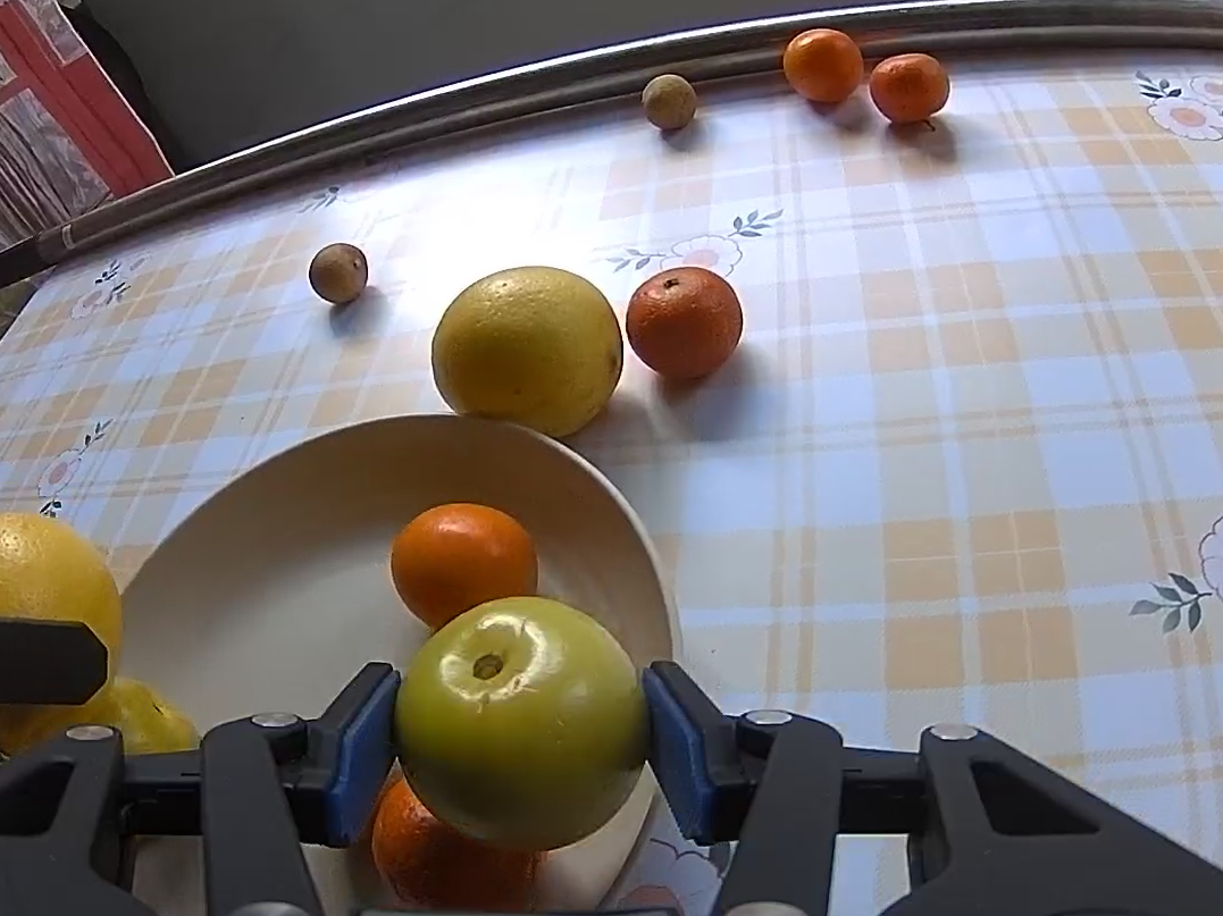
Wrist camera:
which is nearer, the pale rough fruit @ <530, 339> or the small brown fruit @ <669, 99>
pale rough fruit
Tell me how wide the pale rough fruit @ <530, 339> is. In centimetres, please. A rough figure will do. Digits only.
6
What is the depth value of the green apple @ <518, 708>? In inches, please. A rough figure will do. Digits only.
5
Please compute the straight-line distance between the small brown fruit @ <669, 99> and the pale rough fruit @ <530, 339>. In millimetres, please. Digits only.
194
